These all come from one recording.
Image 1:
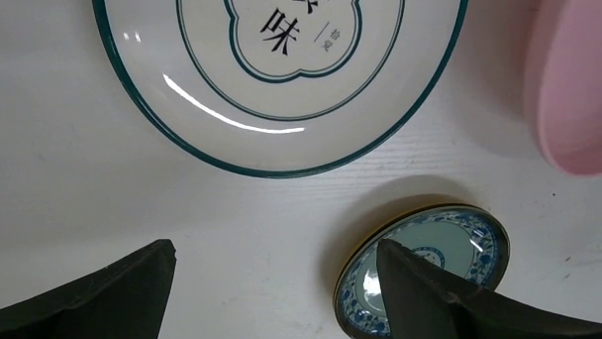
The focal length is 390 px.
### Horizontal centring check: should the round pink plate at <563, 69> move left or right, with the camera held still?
Left.

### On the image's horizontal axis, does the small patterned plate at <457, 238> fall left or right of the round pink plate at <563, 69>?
Left.

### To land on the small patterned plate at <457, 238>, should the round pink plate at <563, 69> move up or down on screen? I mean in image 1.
Down.

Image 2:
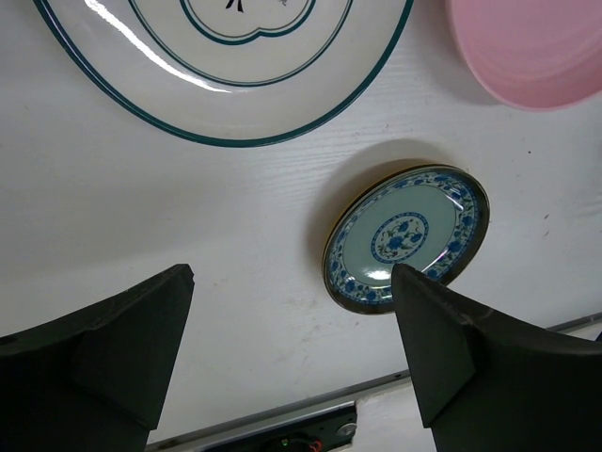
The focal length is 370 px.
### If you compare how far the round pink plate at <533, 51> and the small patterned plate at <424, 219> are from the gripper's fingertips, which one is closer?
The small patterned plate.

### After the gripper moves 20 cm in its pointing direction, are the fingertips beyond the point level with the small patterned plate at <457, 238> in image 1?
Yes.

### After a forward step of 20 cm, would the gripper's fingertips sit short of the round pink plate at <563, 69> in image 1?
No.

